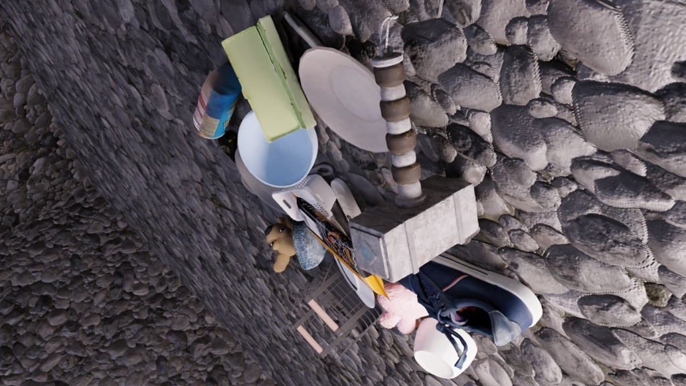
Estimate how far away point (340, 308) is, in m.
1.346
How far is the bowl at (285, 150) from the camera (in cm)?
109.6
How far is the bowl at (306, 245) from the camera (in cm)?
132.0
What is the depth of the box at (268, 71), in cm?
99.1
